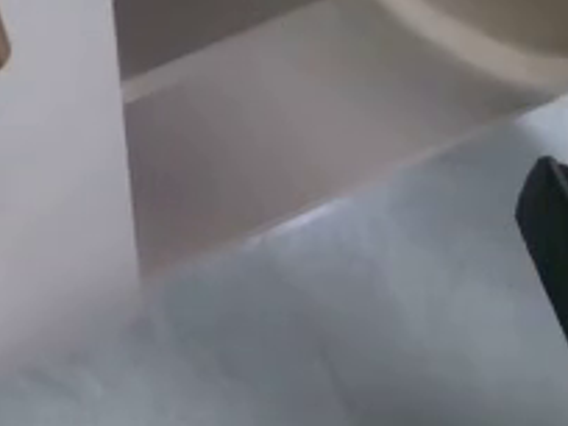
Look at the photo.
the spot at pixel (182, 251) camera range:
58.3 cm
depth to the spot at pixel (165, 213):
58.7 cm
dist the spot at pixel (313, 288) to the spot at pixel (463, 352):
12.0 cm
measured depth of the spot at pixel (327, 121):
61.9 cm
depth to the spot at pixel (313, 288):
70.8 cm
